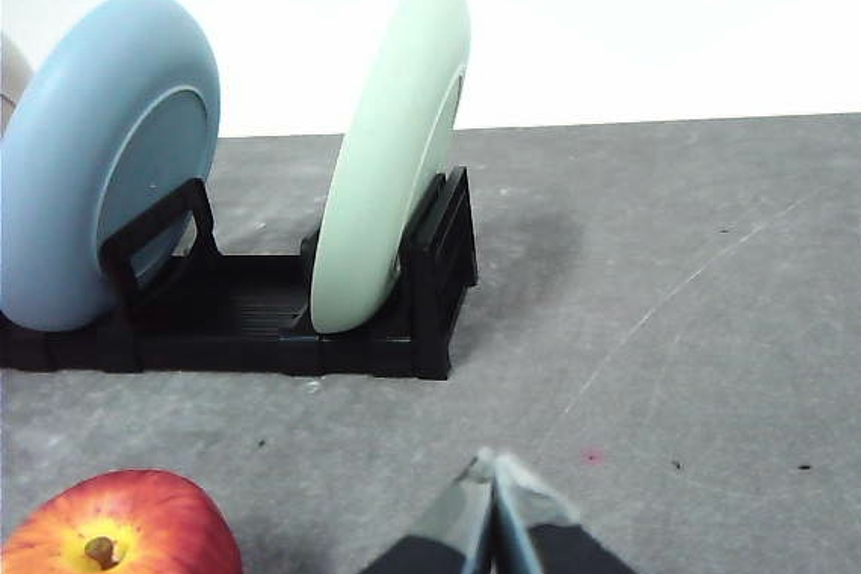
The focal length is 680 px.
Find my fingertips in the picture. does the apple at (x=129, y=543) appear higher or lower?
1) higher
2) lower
2) lower
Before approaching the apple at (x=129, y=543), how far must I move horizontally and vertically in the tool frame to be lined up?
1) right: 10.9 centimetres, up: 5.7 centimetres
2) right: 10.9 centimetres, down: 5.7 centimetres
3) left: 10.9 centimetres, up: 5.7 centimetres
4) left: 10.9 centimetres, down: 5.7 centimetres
4) left: 10.9 centimetres, down: 5.7 centimetres
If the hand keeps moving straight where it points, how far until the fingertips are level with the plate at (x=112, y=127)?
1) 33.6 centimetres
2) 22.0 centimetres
2) 22.0 centimetres
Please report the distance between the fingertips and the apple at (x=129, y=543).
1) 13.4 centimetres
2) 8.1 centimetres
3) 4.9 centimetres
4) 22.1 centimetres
1) 13.4 centimetres
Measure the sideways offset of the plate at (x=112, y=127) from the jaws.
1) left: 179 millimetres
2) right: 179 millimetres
1) left: 179 millimetres
